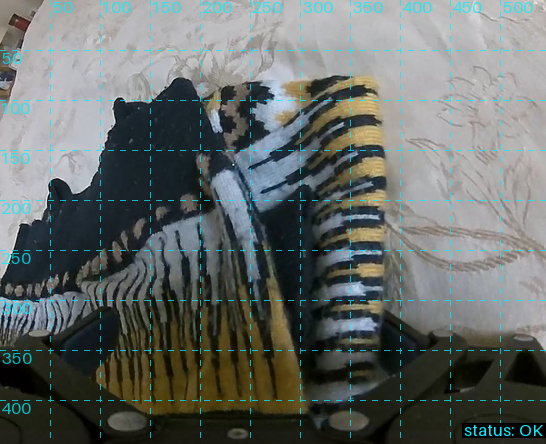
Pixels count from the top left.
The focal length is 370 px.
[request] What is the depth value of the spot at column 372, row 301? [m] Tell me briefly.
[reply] Maybe 0.117 m.
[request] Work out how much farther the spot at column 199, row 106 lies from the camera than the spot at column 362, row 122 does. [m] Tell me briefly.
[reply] Around 0.050 m, I think.
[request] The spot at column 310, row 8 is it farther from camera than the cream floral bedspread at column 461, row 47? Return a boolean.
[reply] True
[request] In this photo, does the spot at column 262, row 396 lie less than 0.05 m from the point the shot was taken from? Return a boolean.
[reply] False
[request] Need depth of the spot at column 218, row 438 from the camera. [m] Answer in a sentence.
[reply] That's 0.052 m.
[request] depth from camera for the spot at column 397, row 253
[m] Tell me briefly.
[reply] Looks like 0.123 m.
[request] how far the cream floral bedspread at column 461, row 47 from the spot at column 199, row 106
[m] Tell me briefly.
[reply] Estimated: 0.129 m.
